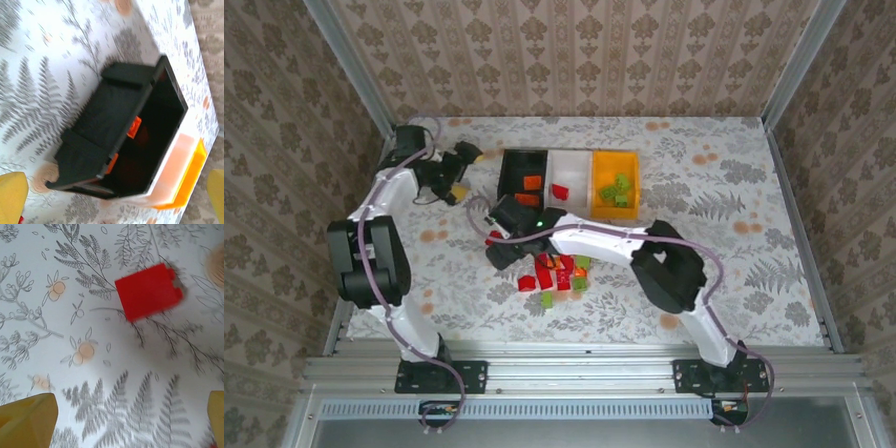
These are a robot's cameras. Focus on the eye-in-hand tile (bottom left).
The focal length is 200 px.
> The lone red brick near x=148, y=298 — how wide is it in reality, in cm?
Roughly 3.9 cm.
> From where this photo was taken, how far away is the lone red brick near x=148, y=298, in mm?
Roughly 139 mm from the viewpoint.
